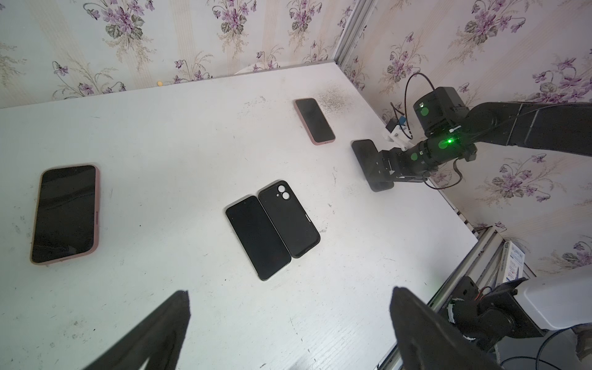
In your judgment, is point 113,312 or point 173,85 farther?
point 173,85

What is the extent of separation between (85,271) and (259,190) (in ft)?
0.983

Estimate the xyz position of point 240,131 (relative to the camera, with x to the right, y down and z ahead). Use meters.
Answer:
(-0.127, -0.118, 0.510)

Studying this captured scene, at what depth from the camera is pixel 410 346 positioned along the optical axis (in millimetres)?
83

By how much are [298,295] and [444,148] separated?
1.233 ft

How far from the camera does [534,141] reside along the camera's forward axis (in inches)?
11.37

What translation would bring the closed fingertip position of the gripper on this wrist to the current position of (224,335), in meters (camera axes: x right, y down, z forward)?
(-0.107, 0.174, 0.230)

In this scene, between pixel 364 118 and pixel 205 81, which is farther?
pixel 364 118

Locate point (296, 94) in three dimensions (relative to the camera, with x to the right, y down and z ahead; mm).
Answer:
(11, -251, 631)

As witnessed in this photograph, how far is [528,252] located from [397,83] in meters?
0.593

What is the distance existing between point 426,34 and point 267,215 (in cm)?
65.6

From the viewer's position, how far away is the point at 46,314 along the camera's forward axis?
0.281 metres

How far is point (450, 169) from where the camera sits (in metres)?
0.661

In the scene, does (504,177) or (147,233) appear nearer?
(147,233)

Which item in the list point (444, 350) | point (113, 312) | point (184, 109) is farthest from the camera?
point (184, 109)

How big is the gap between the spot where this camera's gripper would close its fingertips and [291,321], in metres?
0.317

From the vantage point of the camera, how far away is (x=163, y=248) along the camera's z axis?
35.4 centimetres

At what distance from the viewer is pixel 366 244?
468 mm

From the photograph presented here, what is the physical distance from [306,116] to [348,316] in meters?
0.462

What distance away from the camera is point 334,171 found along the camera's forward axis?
0.537 meters

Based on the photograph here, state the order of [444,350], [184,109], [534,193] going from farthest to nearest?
[534,193]
[184,109]
[444,350]

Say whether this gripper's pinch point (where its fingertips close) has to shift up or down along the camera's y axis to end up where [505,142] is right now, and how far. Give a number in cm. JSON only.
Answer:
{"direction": "up", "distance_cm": 10.7}

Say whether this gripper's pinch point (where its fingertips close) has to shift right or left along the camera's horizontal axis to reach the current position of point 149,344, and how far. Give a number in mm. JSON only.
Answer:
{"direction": "left", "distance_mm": 47}

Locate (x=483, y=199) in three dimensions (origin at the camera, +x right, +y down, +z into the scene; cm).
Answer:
(56.7, 4.5, 61.6)

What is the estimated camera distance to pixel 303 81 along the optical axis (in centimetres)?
67.0

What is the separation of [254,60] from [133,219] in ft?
1.706

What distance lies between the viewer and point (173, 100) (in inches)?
19.48
